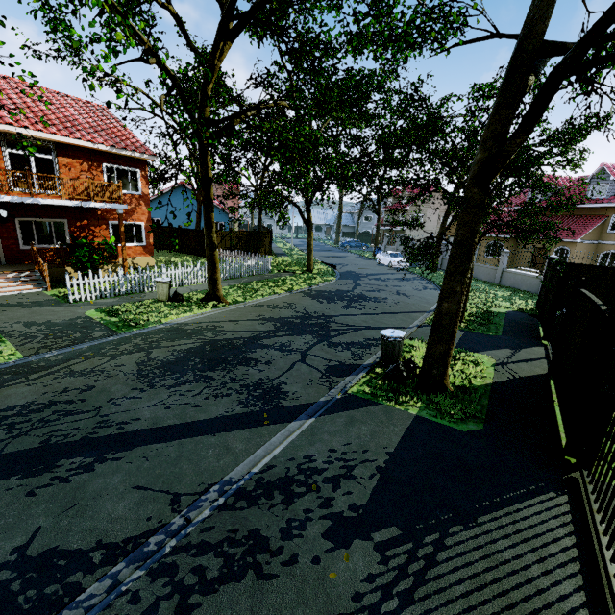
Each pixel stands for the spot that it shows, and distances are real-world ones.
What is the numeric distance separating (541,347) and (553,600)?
9.14 metres

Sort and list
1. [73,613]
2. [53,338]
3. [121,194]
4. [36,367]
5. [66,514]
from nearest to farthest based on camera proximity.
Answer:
[73,613]
[66,514]
[36,367]
[53,338]
[121,194]

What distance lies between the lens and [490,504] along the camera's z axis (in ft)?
14.0

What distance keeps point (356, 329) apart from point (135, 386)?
24.3 feet

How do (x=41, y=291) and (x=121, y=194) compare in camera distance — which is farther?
(x=121, y=194)

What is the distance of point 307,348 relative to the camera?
9445 millimetres

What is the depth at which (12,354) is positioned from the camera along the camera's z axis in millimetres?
7945

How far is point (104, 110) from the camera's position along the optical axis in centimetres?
1970

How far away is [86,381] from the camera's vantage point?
22.7 ft

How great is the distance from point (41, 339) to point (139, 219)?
12093 mm

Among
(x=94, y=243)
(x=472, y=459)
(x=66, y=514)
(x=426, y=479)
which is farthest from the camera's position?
(x=94, y=243)

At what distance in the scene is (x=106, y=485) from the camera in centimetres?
433

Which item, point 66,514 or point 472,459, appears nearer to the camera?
point 66,514

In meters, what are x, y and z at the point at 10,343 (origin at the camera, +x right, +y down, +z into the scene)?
(-8.15, 0.99, 8.42)

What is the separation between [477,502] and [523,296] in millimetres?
18659

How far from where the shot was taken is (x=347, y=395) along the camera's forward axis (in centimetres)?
700

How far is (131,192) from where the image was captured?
18.0 meters

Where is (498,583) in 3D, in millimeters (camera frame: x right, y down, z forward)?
(2050, 2969, 3305)

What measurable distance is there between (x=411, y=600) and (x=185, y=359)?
22.4 ft

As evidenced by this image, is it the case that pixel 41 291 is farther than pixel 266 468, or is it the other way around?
pixel 41 291

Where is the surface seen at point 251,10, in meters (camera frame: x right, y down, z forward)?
(-1.84, -9.75, 10.08)

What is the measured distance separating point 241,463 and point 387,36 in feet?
30.8

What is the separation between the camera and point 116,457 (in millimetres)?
4828
